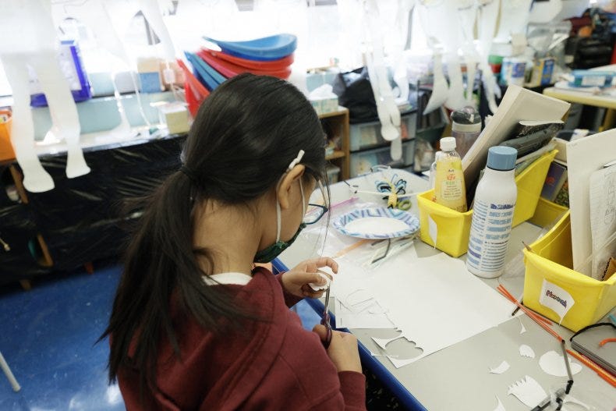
### Figure out the length of the blue patterned paper plate @ column 377, row 223. Round it.
19 centimetres

### Find which of the plastic water bottle @ column 493, row 214 and the blue patterned paper plate @ column 377, row 223 lies farther from the camera.
the blue patterned paper plate

### Measure the width of the plastic water bottle @ column 493, row 214 from the image. Round it.
7 centimetres

